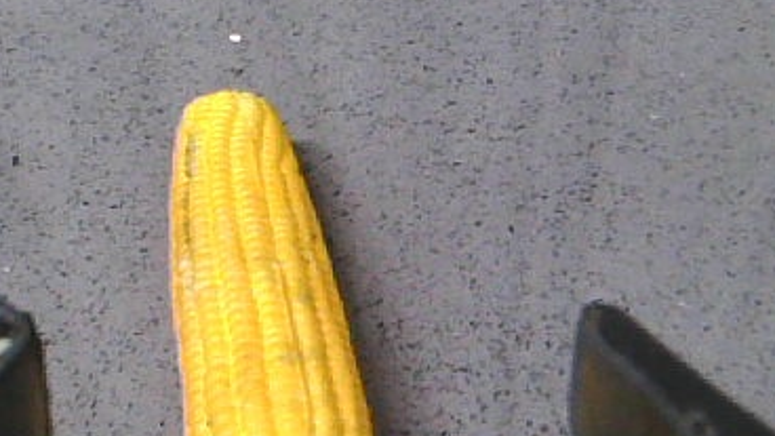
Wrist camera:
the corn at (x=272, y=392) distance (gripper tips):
6.2 inches
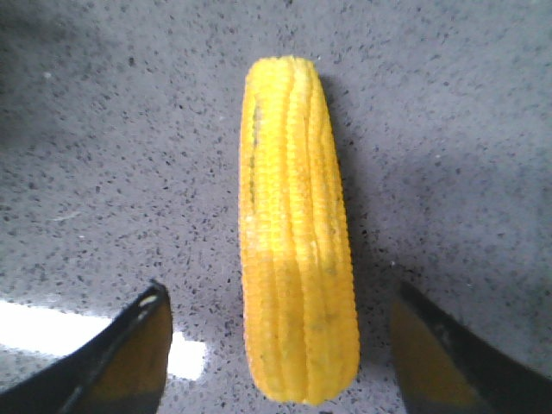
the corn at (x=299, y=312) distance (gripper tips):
2.3 inches
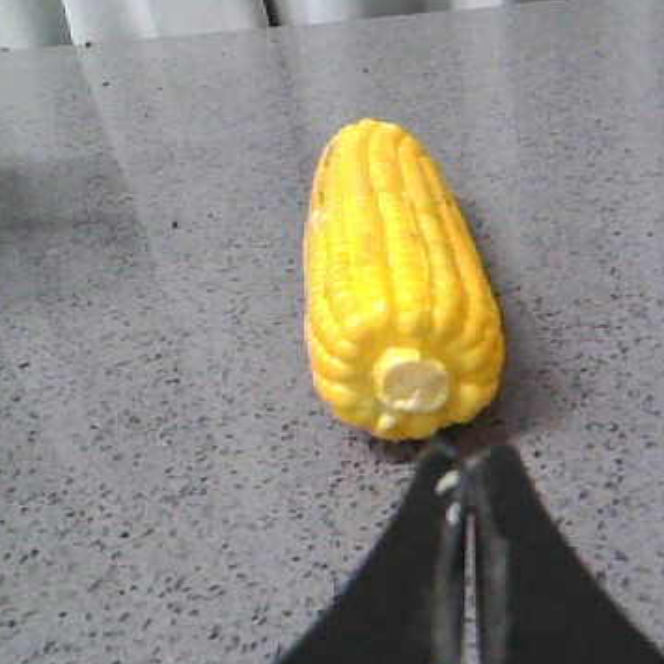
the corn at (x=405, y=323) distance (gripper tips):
3.9 inches
